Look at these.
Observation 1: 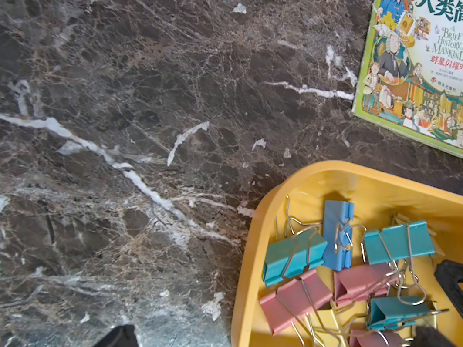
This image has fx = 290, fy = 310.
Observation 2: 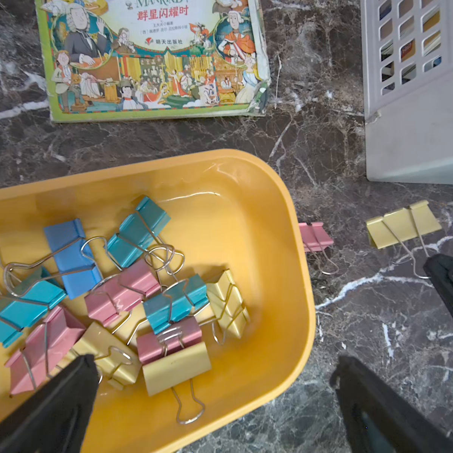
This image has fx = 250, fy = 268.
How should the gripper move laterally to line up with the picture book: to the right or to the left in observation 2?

left

